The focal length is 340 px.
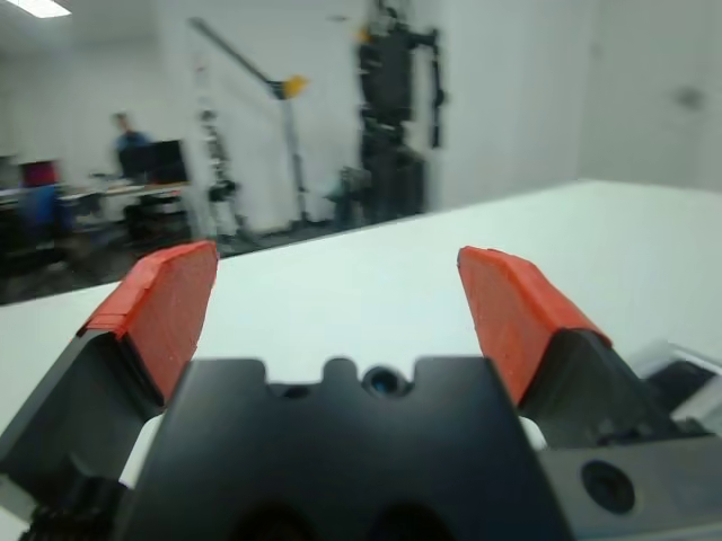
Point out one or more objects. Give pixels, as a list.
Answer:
- person [130,135]

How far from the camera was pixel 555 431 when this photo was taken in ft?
0.253
